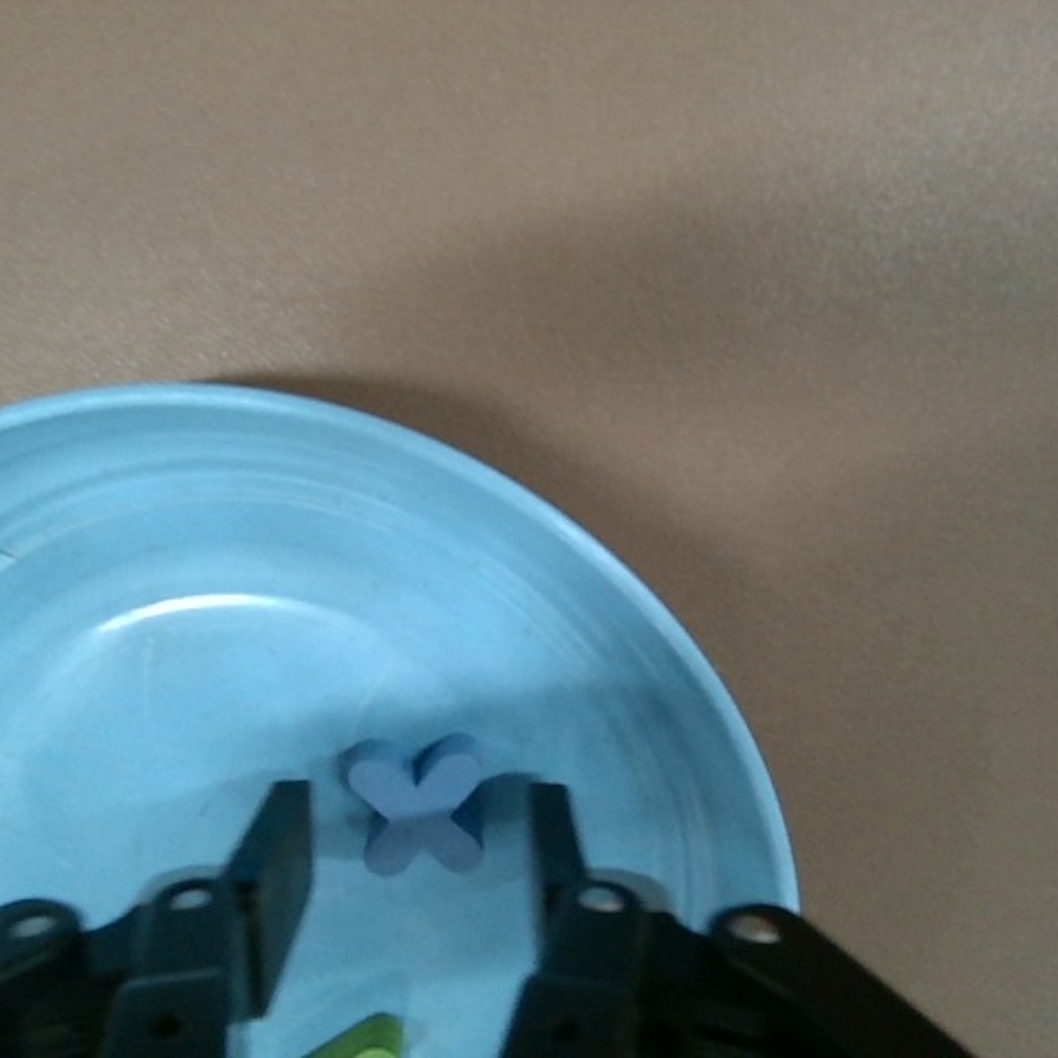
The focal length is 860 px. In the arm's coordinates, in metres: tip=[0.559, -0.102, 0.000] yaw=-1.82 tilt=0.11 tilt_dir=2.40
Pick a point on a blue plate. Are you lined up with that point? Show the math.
Blue plate: pixel (93, 616)
Going straight down, the gripper lands at: (416, 861)
Offset right in the picture ≈ -0.059 m
Offset up in the picture ≈ 0.049 m
Picture right, in the arm's axes = (cos(yaw), sin(yaw)) = (cos(-1.82), sin(-1.82)) = (-0.247, -0.969)
Picture up, in the arm's axes = (-sin(yaw), cos(yaw)) = (0.969, -0.247)
Move = offset right · picture right + offset up · picture up = -0.059 · (-0.247, -0.969) + 0.049 · (0.969, -0.247) = (0.062, 0.045) m
New position = tip + move = (0.559, -0.102) + (0.062, 0.045) = (0.621, -0.057) m
Distance to move = √(0.062² + 0.045²) = 0.077 m
Lined up (within 0.02 m)? 0.077 ≥ 0.02, so no
